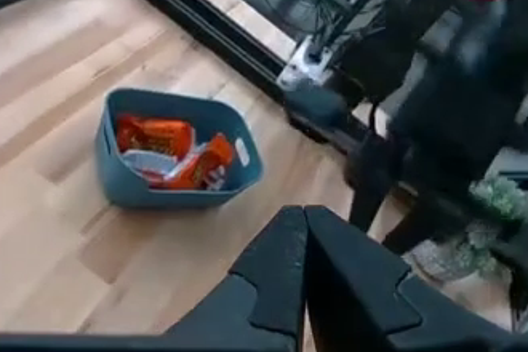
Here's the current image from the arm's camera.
Would a 0.06 meters slot accommodate the teal tray widthwise? Answer in JSON. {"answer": false}
What depth would a depth sensor at the camera report for the teal tray, in meters? No need to be exact. Answer in JSON. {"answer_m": 0.45}
